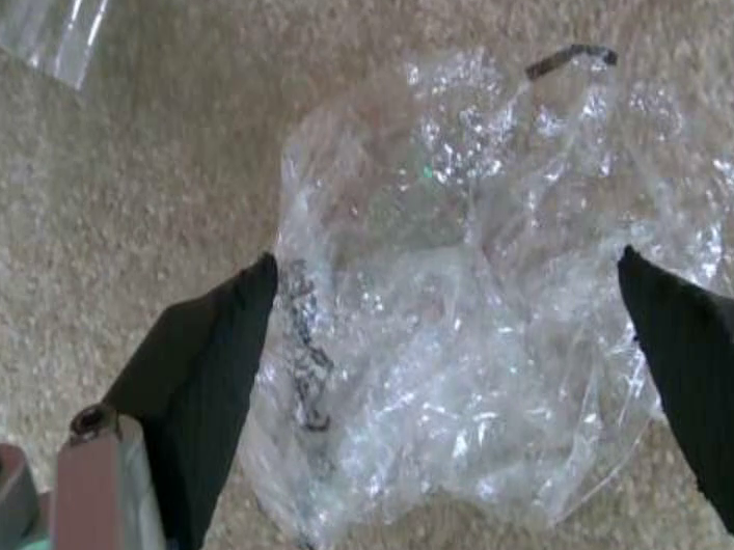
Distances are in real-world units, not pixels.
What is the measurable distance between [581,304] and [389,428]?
63 mm

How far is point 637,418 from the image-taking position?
0.14 metres

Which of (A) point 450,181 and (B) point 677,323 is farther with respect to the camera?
(A) point 450,181

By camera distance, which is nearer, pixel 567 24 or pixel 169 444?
pixel 169 444

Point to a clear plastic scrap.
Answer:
[447, 327]

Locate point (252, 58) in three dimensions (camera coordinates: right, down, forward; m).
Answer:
(-0.040, -0.058, 0.185)

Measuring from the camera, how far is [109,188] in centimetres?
19.4

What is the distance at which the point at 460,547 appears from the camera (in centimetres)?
14.9

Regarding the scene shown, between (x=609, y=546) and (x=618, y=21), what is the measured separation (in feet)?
0.40

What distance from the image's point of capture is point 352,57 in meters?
0.18

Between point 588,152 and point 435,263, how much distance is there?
5.7 cm

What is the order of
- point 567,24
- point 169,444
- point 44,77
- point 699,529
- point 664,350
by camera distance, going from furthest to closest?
point 44,77 → point 567,24 → point 699,529 → point 664,350 → point 169,444

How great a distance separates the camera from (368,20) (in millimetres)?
177

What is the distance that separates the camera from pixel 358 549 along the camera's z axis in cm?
15.7

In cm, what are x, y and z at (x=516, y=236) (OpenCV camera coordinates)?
(4.6, -0.9, 15.1)

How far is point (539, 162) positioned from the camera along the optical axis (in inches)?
6.26

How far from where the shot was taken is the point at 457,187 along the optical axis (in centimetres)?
15.6

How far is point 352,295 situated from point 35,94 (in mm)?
146
